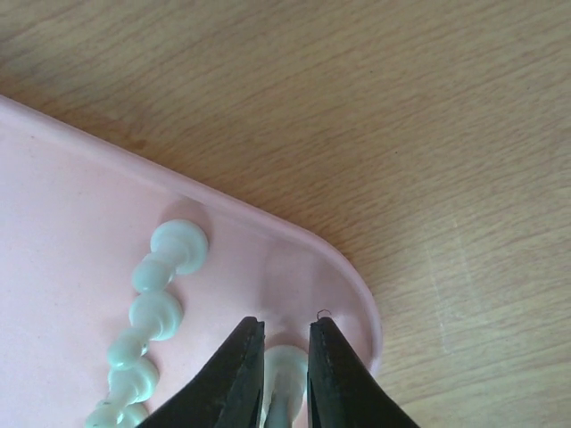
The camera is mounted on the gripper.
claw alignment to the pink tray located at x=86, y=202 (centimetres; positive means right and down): -5.9, -3.1
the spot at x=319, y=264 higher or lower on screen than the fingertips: higher
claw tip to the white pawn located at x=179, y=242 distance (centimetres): 3.9
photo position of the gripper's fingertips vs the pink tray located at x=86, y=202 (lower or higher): lower
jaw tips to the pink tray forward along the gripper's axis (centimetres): 1.9
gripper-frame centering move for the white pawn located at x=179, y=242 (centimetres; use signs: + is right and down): -3.0, -2.4
